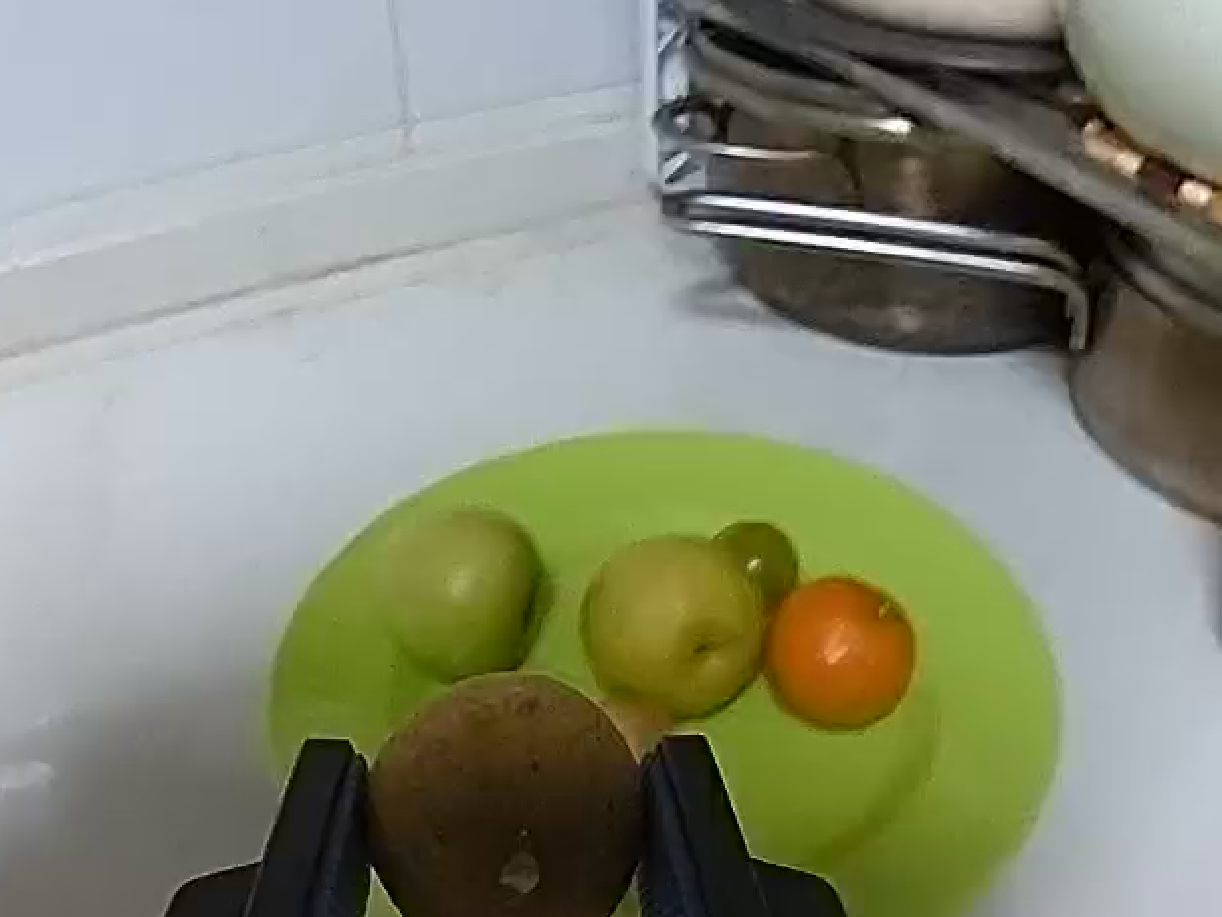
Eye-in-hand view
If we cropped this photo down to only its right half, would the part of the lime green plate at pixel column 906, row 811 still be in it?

yes

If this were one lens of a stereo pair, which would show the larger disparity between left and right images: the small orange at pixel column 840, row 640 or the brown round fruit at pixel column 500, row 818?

the brown round fruit

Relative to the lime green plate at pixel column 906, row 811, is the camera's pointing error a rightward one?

no

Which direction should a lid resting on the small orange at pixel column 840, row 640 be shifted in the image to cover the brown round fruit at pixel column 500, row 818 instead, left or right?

left

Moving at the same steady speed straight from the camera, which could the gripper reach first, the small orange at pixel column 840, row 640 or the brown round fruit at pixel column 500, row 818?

the brown round fruit

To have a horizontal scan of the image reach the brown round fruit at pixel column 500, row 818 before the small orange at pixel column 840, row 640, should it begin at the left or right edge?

left

